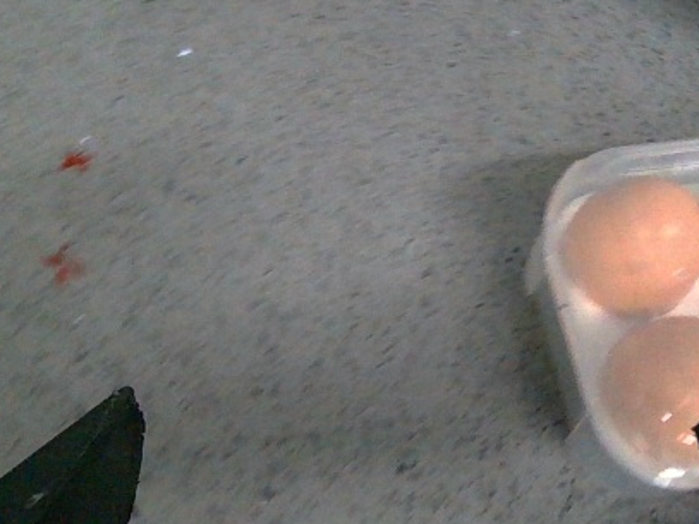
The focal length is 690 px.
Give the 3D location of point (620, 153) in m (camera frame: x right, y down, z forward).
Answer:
(0.084, -0.033, 0.210)

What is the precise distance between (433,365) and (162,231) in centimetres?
11.1

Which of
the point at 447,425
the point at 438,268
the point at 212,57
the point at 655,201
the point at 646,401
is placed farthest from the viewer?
the point at 212,57

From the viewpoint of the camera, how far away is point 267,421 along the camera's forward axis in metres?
0.223

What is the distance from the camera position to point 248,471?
0.214 m

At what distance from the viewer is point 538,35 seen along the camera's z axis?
31.6 centimetres

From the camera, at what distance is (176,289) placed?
0.803ft

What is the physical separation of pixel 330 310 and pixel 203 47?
140 millimetres

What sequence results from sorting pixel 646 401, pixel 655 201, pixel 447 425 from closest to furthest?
1. pixel 646 401
2. pixel 655 201
3. pixel 447 425

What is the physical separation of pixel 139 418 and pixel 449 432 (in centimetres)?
14.2

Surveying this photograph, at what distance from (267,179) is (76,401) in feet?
0.351

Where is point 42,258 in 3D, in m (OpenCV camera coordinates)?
(-0.111, -0.001, 0.249)

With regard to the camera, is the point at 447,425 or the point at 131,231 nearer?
the point at 447,425

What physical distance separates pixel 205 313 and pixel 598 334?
130 mm

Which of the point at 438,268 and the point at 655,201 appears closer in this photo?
the point at 655,201

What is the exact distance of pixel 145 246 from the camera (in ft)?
0.830

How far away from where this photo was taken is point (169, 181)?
268 mm

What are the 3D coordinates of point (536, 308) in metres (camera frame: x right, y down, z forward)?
(0.068, 0.017, 0.246)

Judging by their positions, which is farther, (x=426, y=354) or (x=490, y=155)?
(x=490, y=155)

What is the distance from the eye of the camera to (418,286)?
0.249m

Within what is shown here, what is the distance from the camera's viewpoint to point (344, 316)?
24.2cm

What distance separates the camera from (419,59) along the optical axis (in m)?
0.306

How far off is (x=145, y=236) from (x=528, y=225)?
0.145 m
